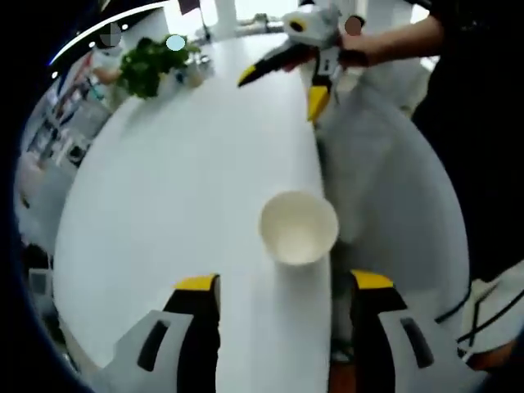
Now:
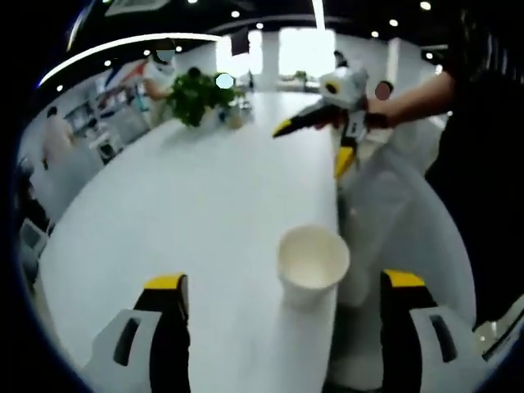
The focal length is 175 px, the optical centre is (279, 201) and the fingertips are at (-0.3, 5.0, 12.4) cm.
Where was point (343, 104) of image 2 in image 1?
[313, 41]
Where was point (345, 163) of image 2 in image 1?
[319, 103]
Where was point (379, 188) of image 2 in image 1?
[359, 127]
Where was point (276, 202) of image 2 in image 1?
[252, 159]
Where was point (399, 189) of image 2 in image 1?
[381, 129]
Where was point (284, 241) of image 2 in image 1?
[266, 216]
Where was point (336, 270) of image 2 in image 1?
[325, 239]
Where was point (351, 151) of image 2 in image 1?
[326, 91]
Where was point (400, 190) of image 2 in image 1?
[382, 130]
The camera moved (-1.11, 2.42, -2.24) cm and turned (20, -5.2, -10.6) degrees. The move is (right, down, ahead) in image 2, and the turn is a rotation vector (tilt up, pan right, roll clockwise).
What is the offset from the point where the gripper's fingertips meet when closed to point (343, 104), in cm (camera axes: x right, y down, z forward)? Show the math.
Match in image 1: (313, 41)
Lens distortion: too large to triangulate
Depth: about 24.6 cm
Right of the camera: about 10.7 cm
Down from the camera: about -16.2 cm
From the fingertips = (right, down, depth) - fingertips = (10.7, -16.2, 24.6) - (-0.3, 5.0, 12.4) = (11.0, -21.2, 12.2) cm
If I closed now, would that point be between the fingertips? no
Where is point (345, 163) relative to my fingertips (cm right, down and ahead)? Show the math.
Match in image 1: (319, 103)
Lens distortion: too large to triangulate
Depth: about 23.0 cm
Right of the camera: about 9.2 cm
Down from the camera: about -5.3 cm
From the fingertips = (right, down, depth) - fingertips = (9.2, -5.3, 23.0) - (-0.3, 5.0, 12.4) = (9.5, -10.3, 10.6) cm
If I closed now, would that point be between the fingertips? no
